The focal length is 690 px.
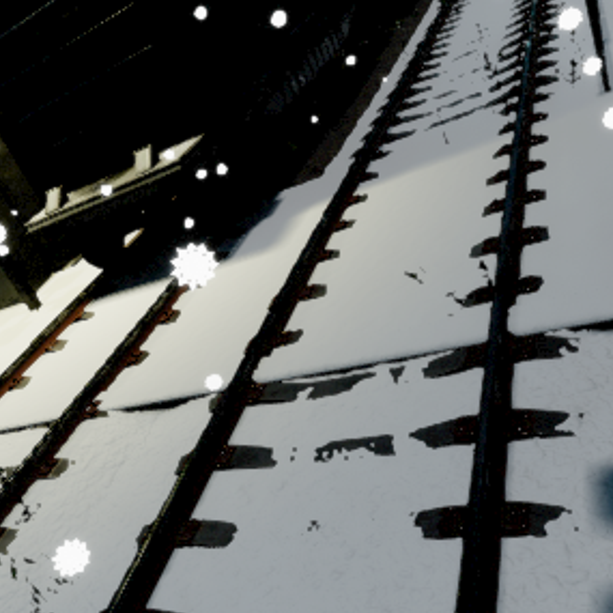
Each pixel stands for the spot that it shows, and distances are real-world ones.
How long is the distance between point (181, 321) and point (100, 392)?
4.54 ft

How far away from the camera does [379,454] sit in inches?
183

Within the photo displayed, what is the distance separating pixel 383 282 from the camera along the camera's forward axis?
22.2 ft

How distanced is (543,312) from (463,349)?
1.88 ft

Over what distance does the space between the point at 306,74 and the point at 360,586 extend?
11674 millimetres

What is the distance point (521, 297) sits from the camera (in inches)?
219

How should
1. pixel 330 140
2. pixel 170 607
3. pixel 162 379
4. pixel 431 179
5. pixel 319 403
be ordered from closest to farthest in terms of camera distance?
pixel 170 607
pixel 319 403
pixel 162 379
pixel 431 179
pixel 330 140

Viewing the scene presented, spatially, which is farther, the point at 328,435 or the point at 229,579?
the point at 328,435

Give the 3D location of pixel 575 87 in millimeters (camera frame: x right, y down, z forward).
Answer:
(3114, -2583, 9367)

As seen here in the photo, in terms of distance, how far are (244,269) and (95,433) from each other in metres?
3.04

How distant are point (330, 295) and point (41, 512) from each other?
11.3ft

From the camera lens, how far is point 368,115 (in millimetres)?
13368

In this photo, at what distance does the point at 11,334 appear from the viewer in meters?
10.6

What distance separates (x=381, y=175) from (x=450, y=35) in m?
7.65

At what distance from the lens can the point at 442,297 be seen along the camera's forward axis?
238 inches

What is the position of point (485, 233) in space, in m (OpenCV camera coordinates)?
(1.56, -0.63, 6.80)

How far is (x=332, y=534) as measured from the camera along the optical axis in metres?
4.15

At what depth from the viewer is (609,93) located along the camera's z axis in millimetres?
8667

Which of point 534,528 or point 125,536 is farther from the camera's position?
point 125,536

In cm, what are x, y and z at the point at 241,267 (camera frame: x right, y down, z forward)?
(-86, -46, 875)

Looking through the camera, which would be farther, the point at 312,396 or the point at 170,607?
the point at 312,396

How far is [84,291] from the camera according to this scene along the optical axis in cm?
1012

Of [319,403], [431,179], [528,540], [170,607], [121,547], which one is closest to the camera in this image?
[528,540]
